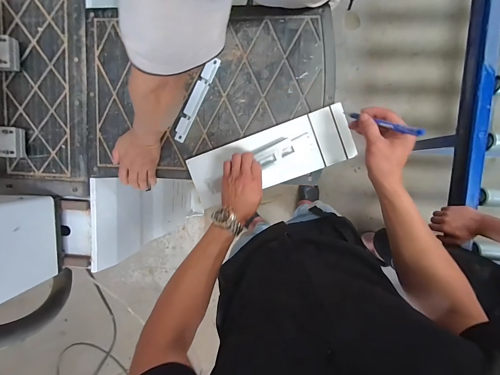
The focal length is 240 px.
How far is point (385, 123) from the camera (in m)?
0.399
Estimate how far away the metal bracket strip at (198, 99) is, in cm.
56.8
